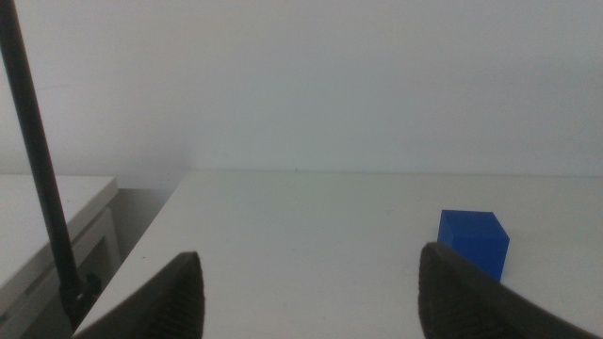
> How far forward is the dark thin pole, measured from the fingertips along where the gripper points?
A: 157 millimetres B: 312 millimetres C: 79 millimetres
B
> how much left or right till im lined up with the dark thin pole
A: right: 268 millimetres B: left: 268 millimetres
B
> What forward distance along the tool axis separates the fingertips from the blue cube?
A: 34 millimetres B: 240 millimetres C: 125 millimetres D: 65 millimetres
B
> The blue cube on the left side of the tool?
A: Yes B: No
B
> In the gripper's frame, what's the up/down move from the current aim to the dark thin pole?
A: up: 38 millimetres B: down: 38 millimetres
A
